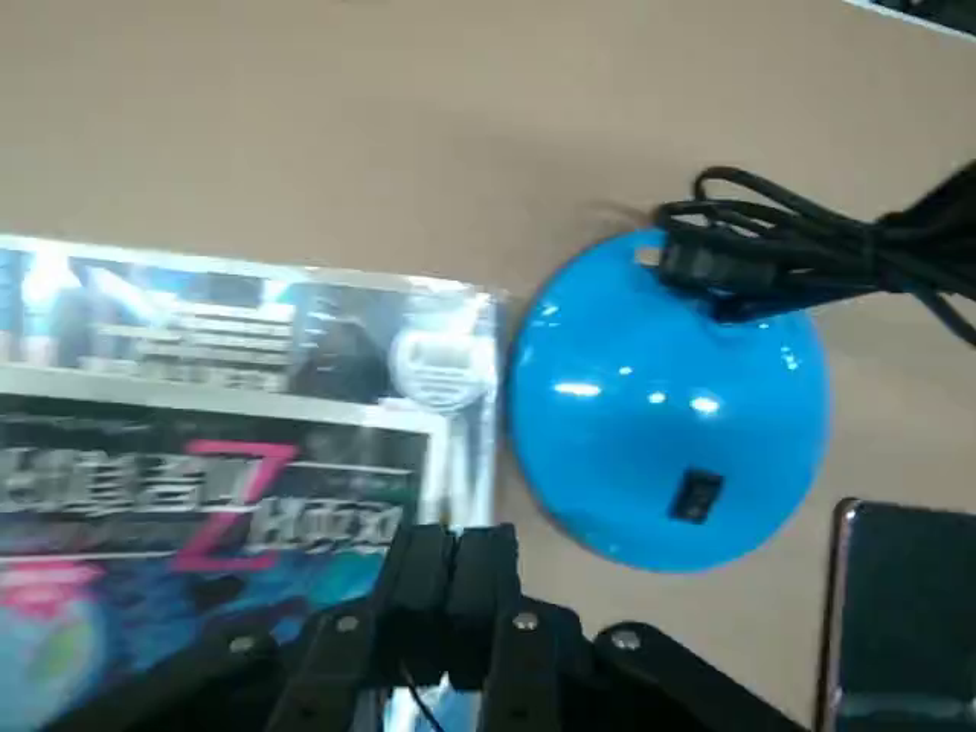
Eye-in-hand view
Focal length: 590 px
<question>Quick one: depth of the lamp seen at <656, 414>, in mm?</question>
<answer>235</answer>
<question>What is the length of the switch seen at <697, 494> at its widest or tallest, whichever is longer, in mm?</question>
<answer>21</answer>
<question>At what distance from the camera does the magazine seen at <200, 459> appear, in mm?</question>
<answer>181</answer>
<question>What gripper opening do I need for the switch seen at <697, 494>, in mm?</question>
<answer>14</answer>
